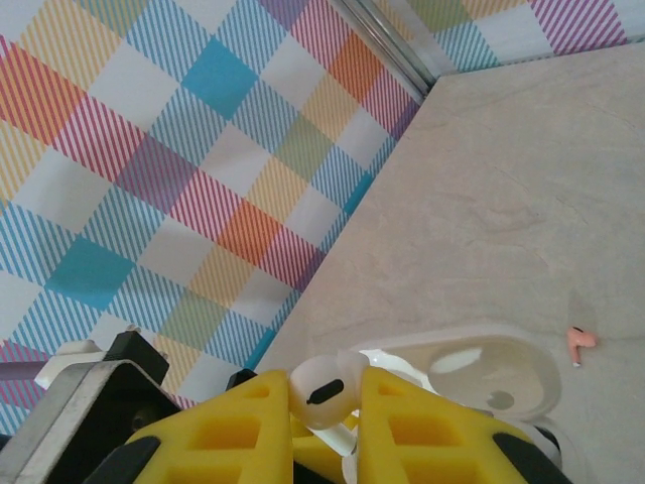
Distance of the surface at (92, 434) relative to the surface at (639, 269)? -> ~404 millimeters
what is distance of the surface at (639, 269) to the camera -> ~332 millimeters
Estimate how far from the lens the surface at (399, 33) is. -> ~692 millimeters
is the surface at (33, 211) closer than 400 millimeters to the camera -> no
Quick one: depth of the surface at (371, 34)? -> ~688 millimeters
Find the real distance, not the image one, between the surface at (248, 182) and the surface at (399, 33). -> ~373 millimeters
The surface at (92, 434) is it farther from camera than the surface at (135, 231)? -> no
